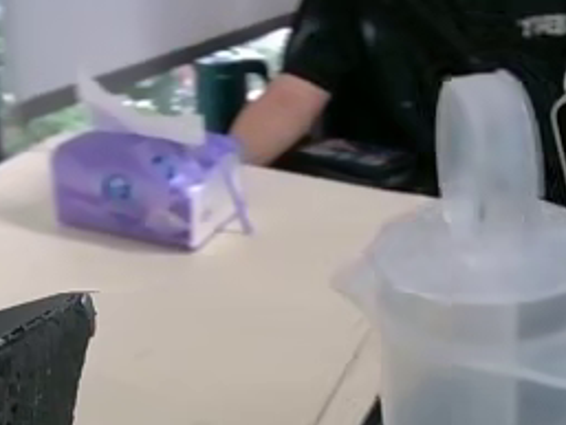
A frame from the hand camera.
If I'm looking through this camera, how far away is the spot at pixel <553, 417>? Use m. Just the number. 0.131
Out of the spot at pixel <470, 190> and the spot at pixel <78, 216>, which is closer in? spot at pixel <470, 190>
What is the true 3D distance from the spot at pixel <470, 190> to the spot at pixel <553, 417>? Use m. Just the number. 0.037
